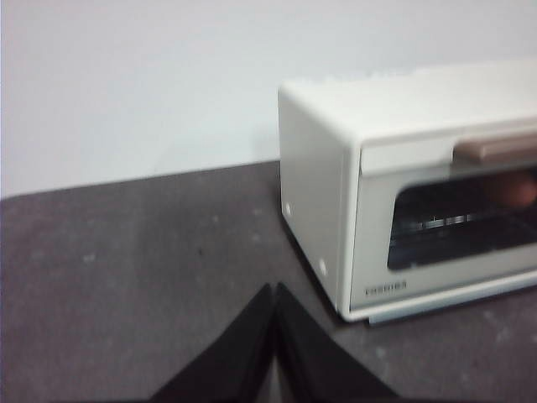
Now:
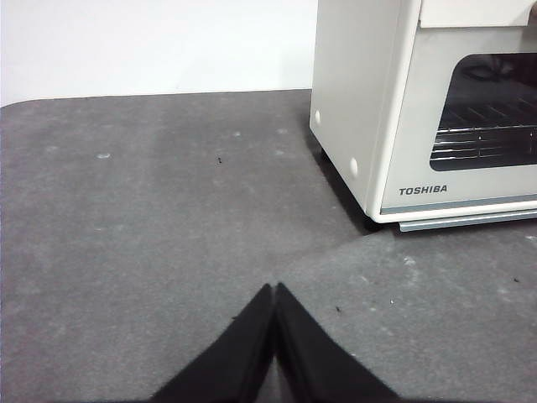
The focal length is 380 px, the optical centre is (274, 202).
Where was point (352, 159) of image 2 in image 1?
[321, 260]
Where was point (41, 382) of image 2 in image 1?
out of view
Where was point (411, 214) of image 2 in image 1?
[378, 308]
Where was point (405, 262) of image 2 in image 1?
[377, 355]
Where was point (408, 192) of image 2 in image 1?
[372, 292]
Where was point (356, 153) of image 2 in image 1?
[323, 255]
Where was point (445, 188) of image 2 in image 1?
[404, 284]
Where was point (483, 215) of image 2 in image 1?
[443, 300]
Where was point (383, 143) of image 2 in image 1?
[344, 256]
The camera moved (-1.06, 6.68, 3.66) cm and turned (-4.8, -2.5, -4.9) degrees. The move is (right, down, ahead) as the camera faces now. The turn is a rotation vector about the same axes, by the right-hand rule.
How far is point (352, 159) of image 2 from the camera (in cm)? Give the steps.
Match in image 1: (321, 260)
Lens distortion: small
Without the rotation = (321, 260) rotated by (4.8, 2.5, 4.9) degrees = (334, 233)
Disparity in y = 233 - 159 = 74 px
Pixels from centre = 233 - 202 = 31 px
Depth = (focal length * move down - pixels from centre * move ahead) / disparity = (380 * 6.68 - 31 * 3.66) / 74 = (2538.4 - 113.46) / 74 = 2424.94 / 74 = 32.8 cm
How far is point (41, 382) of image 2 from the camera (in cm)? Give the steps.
Match in image 1: out of view, so can't triangulate
Depth by eye: about 22.3 cm
